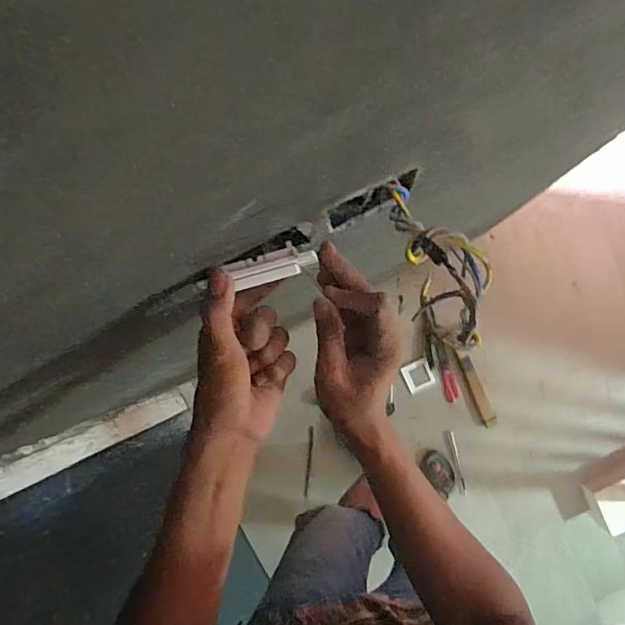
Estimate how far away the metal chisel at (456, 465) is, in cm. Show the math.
Edges: (449, 430), (463, 494)
Physical size: about 19.8 cm
Size in pixels = sqrt((463 - 449)^2 + (494 - 430)^2) = 66 px
Focal length: about 490 px
Distance from the camera = focal length * physical size / size in pixels = 490 * 19.8 / 66 = 147.0 cm
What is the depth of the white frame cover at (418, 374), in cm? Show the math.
Edges: (403, 383), (432, 370)
Physical size: about 9.3 cm
Size in pixels = sqrt((432 - 403)^2 + (383 - 370)^2) = 32 px
Distance from the camera = focal length * physical size / size in pixels = 490 * 9.3 / 32 = 142.4 cm
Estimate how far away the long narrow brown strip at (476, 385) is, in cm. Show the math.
Edges: (458, 351), (491, 426)
Physical size: about 24.1 cm
Size in pixels = sqrt((491 - 458)^2 + (426 - 351)^2) = 82 px
Distance from the camera = focal length * physical size / size in pixels = 490 * 24.1 / 82 = 144.0 cm
